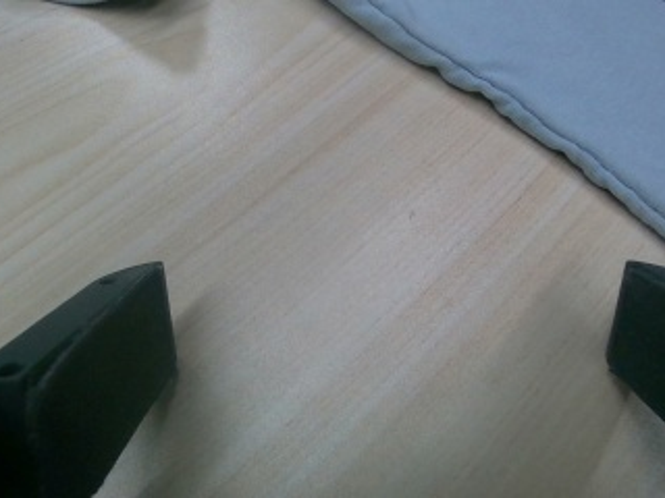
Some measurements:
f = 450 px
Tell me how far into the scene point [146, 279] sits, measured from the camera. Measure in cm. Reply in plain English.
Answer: From where the picture was taken, point [146, 279] is about 7.8 cm away.
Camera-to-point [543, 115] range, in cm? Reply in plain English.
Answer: Seen from the camera, point [543, 115] lies at a depth of 12.4 cm.
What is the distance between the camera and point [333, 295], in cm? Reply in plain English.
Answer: From the viewpoint of this photo, point [333, 295] is 10.4 cm away.
